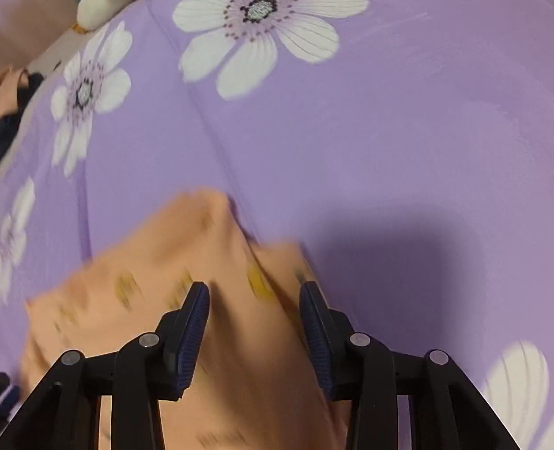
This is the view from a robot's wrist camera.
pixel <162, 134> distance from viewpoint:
23 centimeters
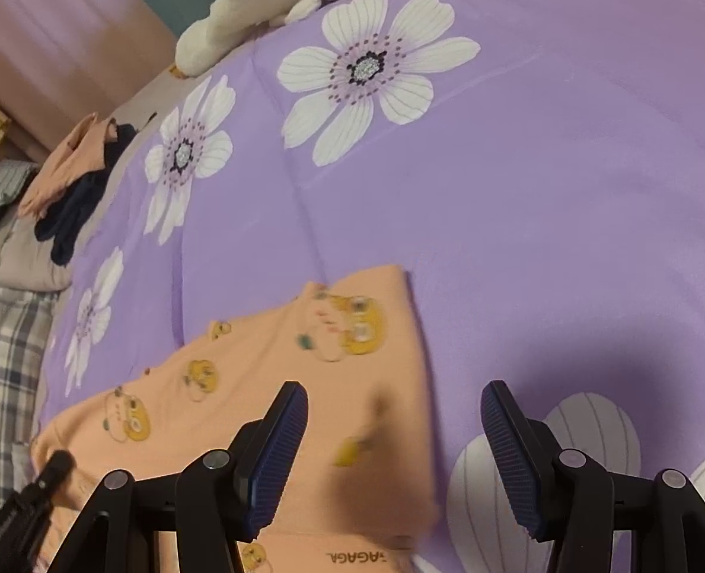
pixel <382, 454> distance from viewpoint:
16 centimeters
